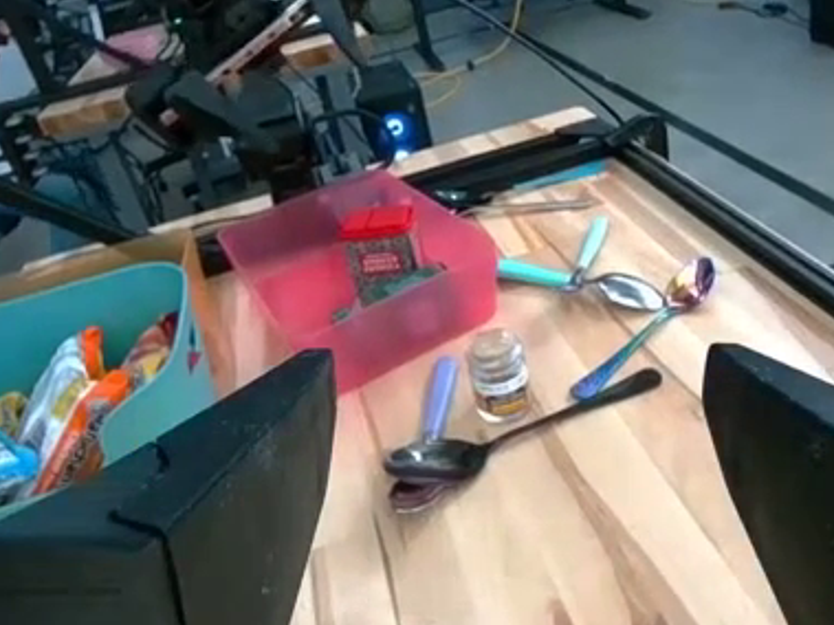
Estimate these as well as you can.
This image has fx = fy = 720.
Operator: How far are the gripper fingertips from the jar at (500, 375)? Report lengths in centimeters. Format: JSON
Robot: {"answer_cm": 40}
